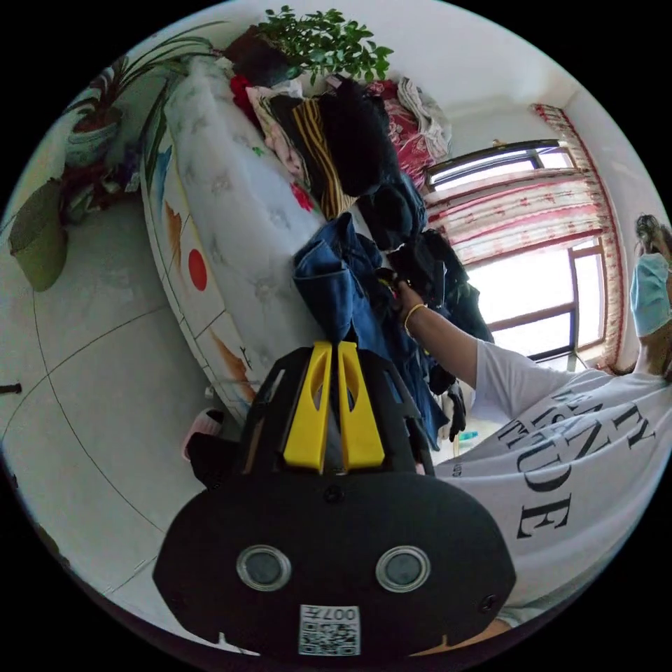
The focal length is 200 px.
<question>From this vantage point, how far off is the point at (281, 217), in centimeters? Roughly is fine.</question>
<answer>Roughly 38 cm.</answer>
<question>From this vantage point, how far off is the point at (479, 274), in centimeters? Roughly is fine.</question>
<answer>Roughly 247 cm.</answer>
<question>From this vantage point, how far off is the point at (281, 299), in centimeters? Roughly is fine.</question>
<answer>Roughly 38 cm.</answer>
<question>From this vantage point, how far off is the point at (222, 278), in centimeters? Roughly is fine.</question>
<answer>Roughly 40 cm.</answer>
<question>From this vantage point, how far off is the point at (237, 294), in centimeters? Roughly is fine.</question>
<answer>Roughly 39 cm.</answer>
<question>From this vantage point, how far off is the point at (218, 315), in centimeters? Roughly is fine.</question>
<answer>Roughly 51 cm.</answer>
